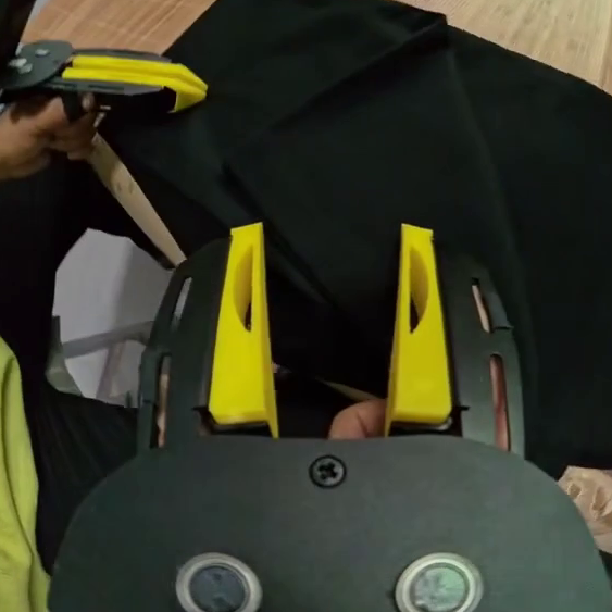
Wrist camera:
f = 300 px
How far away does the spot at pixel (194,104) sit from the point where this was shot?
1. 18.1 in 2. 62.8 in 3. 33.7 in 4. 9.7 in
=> 4
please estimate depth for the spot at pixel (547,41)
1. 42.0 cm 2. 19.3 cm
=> 2
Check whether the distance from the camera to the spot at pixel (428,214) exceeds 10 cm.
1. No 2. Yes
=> 2
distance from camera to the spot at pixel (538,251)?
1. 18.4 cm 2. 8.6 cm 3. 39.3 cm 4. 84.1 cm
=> 1
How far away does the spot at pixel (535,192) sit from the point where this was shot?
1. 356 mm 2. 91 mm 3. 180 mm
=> 3
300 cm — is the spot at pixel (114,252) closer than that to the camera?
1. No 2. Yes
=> 2
